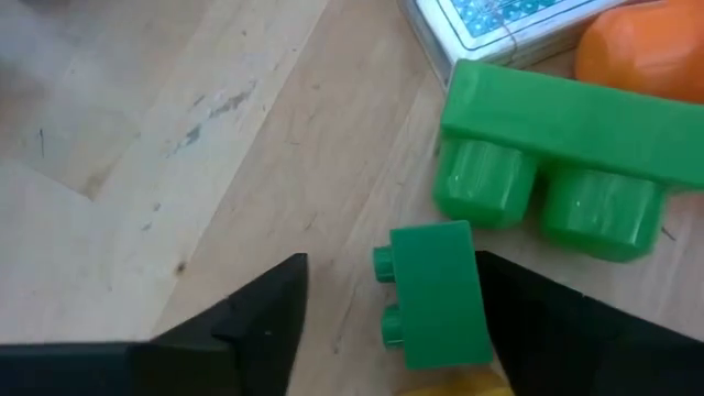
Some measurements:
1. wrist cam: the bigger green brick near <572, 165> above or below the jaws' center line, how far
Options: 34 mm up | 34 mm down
34 mm up
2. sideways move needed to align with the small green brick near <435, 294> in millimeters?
8 mm to the right
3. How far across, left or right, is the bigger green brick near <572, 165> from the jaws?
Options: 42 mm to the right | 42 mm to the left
42 mm to the right
